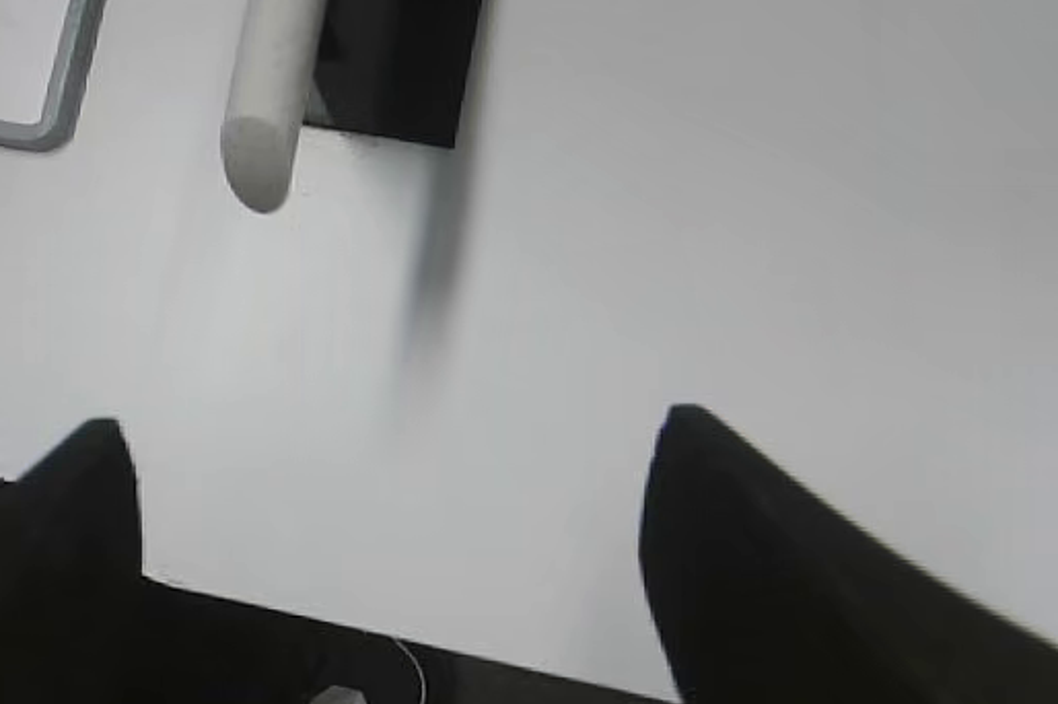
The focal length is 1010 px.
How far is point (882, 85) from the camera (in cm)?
39.8
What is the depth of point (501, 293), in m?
0.398
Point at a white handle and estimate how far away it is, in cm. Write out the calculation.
Location: (287, 3)
Opposite edges: (247, 9), (322, 24)
Apparent span = √((322 − 247)² + (24 − 9)²) = 76 px
Actual span ≈ 2.1 cm
Distance = focal length × actual span / apparent span = 1010 × 2.1 / 76 = 27.9 cm
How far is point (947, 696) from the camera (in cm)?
6.6
